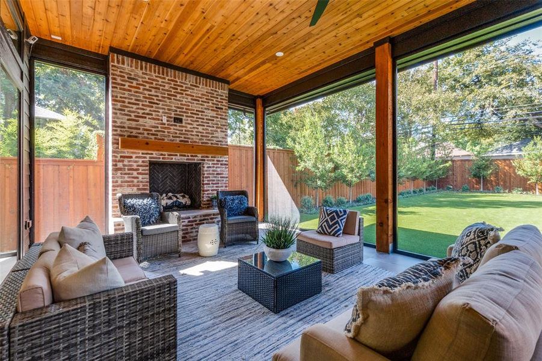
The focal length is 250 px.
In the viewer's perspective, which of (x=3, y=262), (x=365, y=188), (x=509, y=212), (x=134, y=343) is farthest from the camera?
(x=365, y=188)

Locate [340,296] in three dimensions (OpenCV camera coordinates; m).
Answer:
(0.68, 1.15, 2.51)

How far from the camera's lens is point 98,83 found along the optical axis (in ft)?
13.8

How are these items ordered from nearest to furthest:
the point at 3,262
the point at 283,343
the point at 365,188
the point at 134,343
the point at 134,343 < the point at 283,343 < the point at 3,262 < the point at 365,188

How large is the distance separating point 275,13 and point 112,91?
2.83 meters

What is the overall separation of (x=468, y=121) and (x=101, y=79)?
18.1 ft

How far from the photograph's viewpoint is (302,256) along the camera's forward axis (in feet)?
8.99

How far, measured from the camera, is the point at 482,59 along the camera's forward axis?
3.12 m

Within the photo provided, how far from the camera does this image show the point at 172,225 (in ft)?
12.1

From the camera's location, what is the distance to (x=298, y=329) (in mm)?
2004

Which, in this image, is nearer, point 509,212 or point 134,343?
point 134,343

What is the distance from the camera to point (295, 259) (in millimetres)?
2660

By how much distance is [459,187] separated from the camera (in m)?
3.43

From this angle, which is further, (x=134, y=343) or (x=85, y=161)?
(x=85, y=161)

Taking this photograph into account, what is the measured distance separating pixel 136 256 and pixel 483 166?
460 centimetres

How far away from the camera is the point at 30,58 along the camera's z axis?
11.9 ft

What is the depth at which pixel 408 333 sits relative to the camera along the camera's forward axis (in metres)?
0.88

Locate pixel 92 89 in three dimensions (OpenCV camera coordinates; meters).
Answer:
(-2.90, -1.49, 4.14)

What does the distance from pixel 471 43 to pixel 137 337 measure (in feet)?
14.6

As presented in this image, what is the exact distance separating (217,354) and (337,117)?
4717mm

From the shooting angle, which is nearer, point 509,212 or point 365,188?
point 509,212

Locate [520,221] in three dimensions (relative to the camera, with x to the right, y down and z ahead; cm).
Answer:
(292, 48, 298)

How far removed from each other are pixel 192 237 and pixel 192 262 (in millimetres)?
1191
